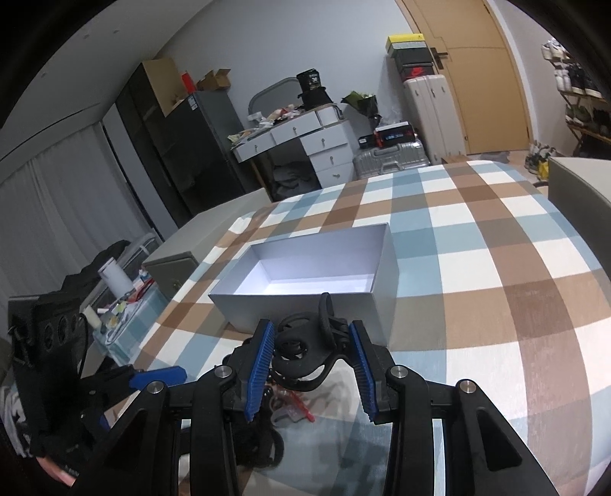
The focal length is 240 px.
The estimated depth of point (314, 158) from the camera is 1685 mm.
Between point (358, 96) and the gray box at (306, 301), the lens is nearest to the gray box at (306, 301).
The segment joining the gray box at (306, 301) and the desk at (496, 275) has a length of 191 mm.
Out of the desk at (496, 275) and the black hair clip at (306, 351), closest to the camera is the black hair clip.
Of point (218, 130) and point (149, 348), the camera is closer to point (149, 348).
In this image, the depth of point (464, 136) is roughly 1525 mm.
